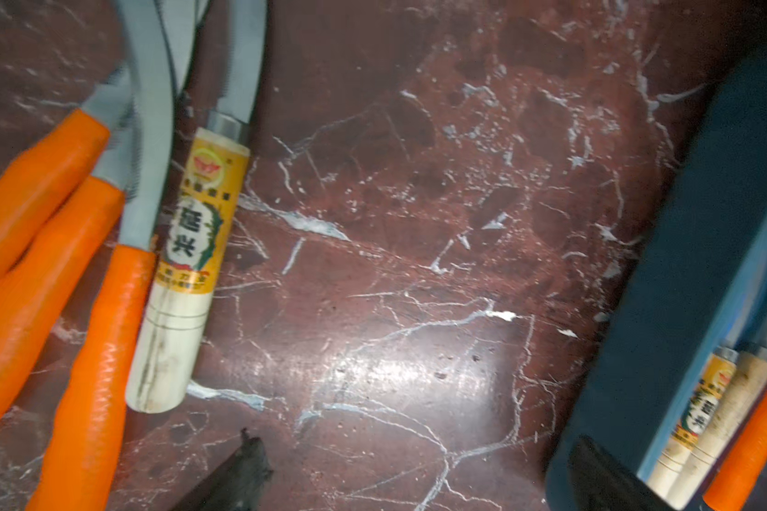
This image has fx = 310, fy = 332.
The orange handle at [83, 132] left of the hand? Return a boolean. True
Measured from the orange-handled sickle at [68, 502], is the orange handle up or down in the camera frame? Up
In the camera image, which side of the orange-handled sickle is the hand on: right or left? Right
